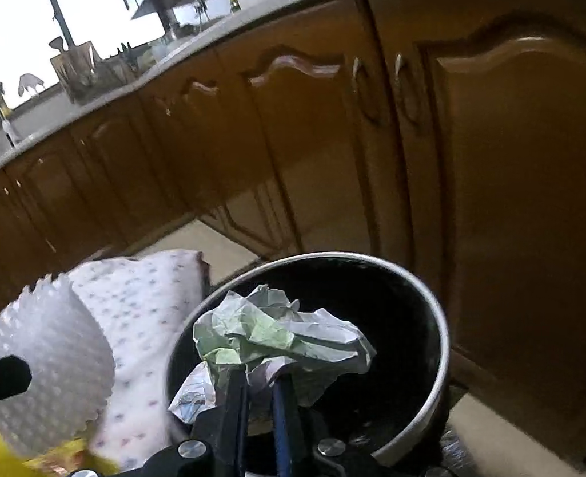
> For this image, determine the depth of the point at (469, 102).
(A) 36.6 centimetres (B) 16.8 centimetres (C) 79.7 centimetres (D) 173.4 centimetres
A
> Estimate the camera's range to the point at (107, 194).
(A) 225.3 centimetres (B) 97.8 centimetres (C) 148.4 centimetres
C
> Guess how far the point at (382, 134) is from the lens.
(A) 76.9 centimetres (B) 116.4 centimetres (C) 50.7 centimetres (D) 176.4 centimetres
C
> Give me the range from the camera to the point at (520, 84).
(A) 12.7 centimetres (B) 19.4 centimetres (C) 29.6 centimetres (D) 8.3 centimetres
C
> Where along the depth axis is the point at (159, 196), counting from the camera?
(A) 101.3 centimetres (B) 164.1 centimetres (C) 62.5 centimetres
B
